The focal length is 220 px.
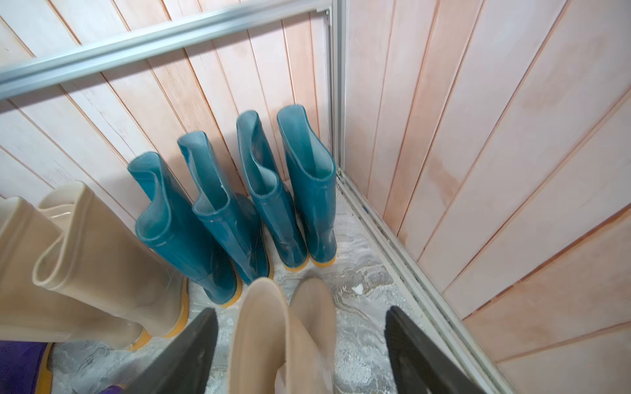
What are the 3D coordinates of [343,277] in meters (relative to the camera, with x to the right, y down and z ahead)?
(0.084, 0.158, 0.449)

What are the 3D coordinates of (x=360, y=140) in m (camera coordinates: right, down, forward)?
(0.138, -0.122, 0.533)

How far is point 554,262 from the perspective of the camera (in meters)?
0.238

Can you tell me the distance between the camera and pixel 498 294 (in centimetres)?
31.8

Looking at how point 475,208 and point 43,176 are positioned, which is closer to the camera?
point 475,208

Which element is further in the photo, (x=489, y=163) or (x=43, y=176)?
(x=43, y=176)

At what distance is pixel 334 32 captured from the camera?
42.0 centimetres

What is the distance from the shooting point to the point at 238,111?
48.4 centimetres

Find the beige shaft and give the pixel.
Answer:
(266, 341)

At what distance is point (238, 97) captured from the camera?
46.6 centimetres

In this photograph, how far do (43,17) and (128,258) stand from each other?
13.76 inches

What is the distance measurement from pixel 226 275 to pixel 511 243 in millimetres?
422

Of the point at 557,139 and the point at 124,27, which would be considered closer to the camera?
the point at 557,139

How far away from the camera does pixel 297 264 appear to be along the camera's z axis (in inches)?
17.21

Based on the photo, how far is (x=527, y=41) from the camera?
19.9cm

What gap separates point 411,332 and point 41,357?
67.4 centimetres

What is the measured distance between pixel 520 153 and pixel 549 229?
0.080 m

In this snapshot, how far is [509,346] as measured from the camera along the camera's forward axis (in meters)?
0.329
